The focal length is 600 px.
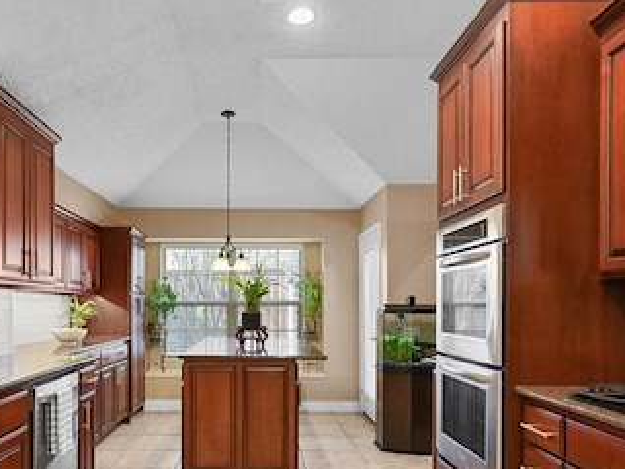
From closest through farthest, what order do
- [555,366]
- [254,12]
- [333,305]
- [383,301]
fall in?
1. [555,366]
2. [254,12]
3. [383,301]
4. [333,305]

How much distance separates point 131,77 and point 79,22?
3.17 ft

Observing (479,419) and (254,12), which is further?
(254,12)

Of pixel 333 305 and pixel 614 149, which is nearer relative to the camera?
pixel 614 149

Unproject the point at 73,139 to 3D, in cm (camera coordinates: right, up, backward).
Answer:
(-202, 79, -496)

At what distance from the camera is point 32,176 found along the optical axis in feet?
12.5

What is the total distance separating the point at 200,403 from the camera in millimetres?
4029

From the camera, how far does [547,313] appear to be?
2682 mm

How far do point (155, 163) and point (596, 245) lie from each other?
4.91m

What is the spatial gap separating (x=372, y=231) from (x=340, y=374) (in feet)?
5.98

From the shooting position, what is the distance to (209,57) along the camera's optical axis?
4.65 metres

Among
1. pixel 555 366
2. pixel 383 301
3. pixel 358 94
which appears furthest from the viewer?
pixel 383 301

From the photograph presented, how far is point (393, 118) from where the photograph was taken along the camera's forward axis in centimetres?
520

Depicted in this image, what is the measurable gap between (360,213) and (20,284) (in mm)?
4706

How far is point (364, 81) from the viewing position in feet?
15.8

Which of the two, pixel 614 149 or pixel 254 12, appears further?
pixel 254 12

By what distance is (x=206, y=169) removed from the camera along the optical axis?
6.92 meters

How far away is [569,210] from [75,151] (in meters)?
4.08

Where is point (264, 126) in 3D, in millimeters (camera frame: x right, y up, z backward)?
(-529, 1109, -6413)

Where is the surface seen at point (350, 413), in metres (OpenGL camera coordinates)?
(0.45, -2.19, -7.14)

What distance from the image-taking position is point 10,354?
3.92 meters

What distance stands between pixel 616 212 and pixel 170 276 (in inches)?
232

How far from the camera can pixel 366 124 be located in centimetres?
531
